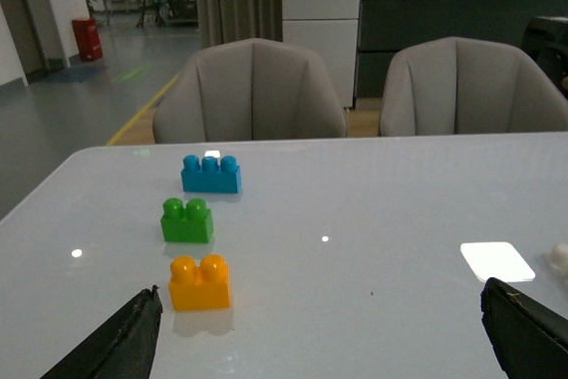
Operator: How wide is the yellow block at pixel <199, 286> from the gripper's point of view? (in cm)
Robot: I'd say 6.4 centimetres.
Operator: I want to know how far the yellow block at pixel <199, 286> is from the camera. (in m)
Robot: I'd estimate 0.423 metres.
